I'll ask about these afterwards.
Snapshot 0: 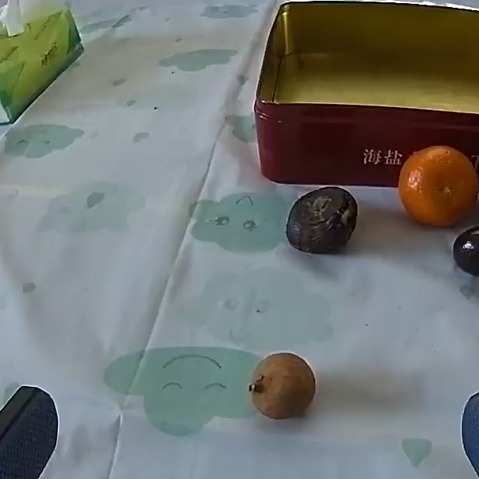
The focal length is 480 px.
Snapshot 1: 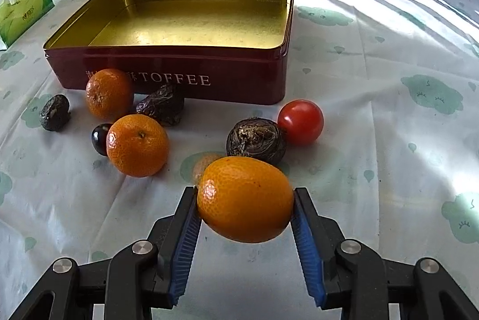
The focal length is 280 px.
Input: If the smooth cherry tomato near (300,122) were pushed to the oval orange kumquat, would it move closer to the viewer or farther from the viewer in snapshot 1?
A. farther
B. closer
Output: B
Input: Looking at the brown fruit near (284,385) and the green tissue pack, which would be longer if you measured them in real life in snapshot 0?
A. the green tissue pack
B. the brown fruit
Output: A
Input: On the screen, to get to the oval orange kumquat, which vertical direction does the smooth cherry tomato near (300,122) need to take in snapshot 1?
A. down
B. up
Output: A
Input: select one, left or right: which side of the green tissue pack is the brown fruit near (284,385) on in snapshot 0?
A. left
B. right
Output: B
